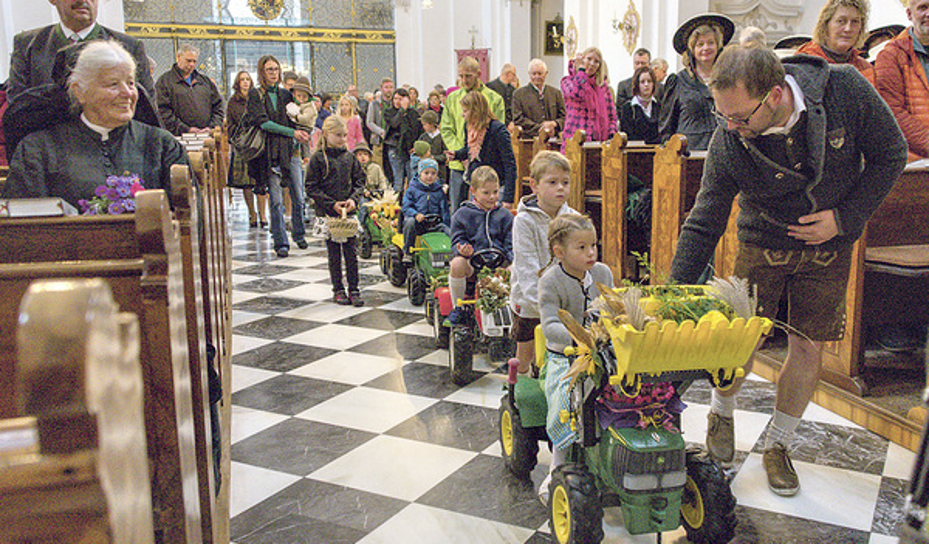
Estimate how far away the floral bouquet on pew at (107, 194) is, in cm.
252.0
